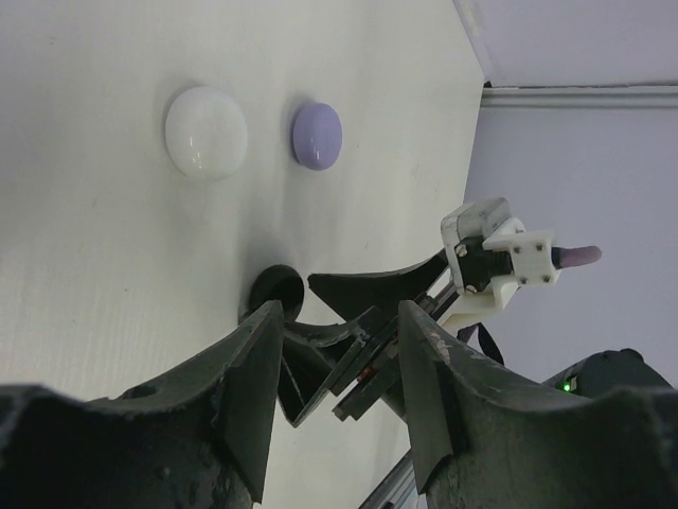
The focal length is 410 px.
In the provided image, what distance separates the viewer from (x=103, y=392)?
0.205 metres

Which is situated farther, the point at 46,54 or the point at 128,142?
the point at 128,142

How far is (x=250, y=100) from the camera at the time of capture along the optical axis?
259 mm

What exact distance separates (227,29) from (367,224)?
24.3 cm

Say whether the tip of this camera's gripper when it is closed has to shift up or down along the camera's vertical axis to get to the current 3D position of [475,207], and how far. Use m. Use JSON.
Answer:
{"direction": "up", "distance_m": 0.042}

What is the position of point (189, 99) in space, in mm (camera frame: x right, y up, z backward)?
(-79, 78, -207)

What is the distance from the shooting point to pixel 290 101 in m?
0.293

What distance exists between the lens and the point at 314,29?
11.88 inches

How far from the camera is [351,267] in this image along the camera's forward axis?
16.62 inches

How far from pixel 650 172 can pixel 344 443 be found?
2.203ft

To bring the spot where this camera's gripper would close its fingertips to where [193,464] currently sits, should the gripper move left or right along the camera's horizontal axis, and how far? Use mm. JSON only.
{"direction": "left", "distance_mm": 19}

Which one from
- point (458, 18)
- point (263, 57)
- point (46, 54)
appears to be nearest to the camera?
point (46, 54)

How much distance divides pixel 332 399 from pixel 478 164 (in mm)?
598

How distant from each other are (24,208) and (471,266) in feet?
0.622

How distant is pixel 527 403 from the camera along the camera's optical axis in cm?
6.1

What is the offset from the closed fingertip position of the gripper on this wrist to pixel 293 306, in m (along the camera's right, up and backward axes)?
(-0.036, -0.020, -0.158)

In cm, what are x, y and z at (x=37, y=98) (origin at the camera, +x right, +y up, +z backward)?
(-12.0, 6.0, -15.9)

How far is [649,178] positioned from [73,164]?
2.724 feet

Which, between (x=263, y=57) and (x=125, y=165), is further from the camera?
(x=263, y=57)

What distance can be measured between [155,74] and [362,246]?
27.3 centimetres

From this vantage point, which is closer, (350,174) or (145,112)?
(145,112)

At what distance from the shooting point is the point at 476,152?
2.775 feet

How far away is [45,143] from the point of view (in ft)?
0.537

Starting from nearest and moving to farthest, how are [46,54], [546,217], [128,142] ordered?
[46,54]
[128,142]
[546,217]

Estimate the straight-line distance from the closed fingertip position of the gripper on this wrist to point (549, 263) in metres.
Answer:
0.091

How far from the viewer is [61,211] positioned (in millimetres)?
174

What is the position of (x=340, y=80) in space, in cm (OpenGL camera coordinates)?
(-0.4, 14.5, -34.4)
